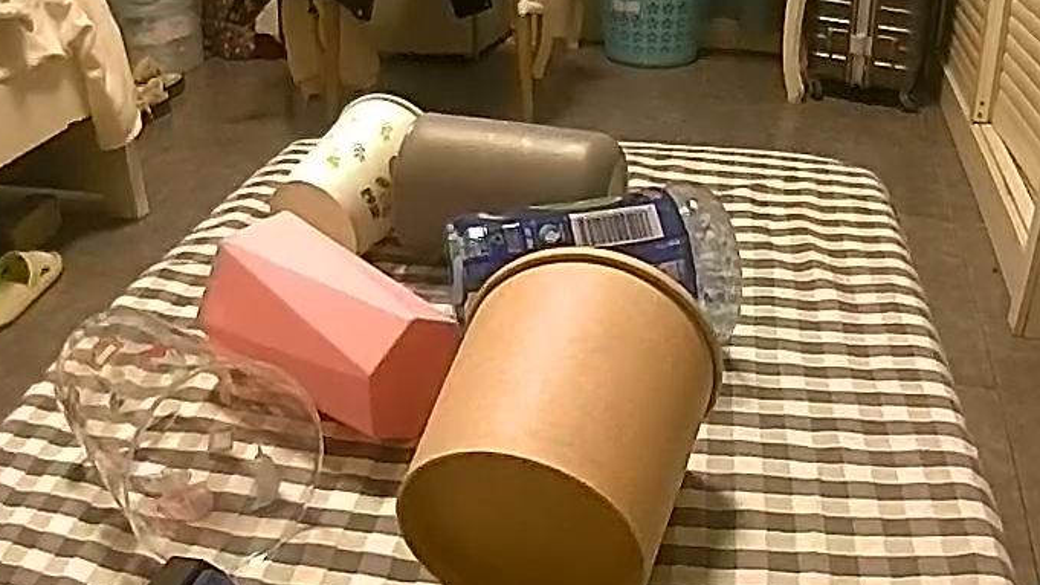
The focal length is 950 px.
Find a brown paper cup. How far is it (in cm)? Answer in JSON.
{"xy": [547, 469], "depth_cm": 23.4}
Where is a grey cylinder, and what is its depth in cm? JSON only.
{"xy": [454, 165], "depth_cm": 43.3}
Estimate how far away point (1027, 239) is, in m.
1.39
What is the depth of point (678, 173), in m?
0.57
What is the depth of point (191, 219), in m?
1.71
